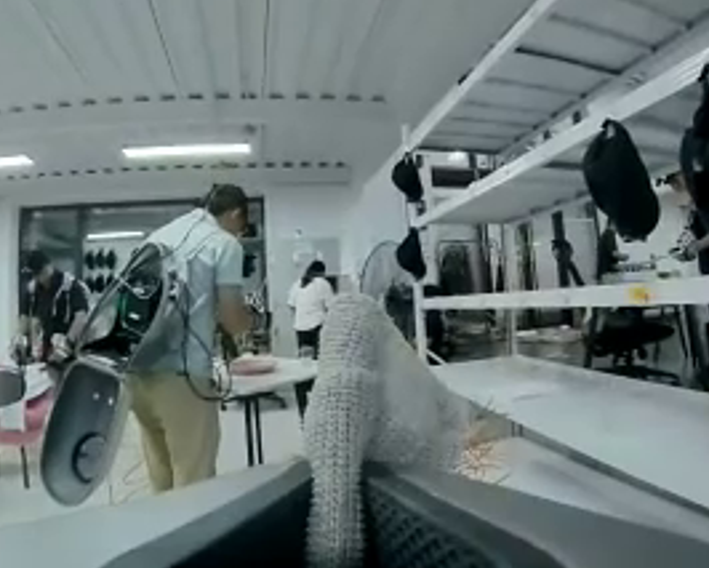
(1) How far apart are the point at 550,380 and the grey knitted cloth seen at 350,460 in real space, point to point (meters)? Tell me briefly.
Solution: Just about 1.764 meters.
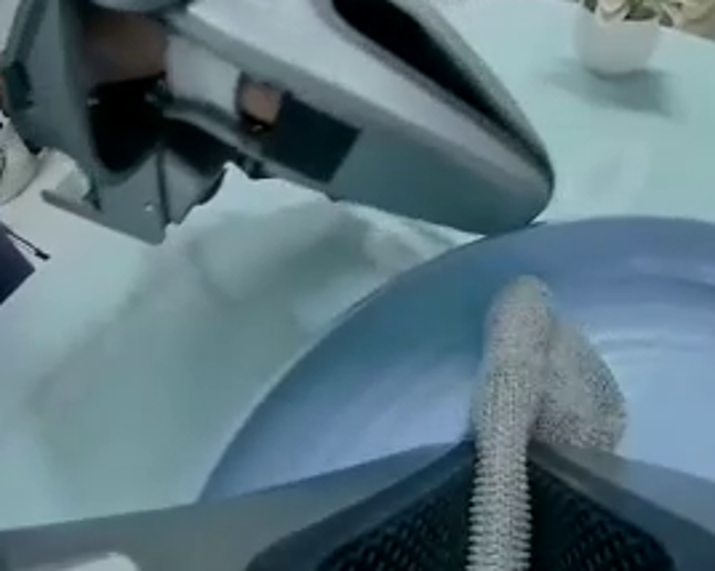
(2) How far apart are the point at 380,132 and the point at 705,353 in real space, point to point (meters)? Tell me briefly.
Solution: Just about 0.124 meters.
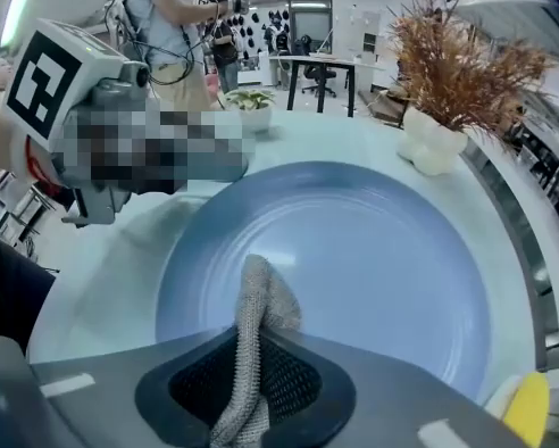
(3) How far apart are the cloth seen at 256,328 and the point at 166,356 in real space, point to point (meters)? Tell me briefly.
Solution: Just about 0.055 meters.
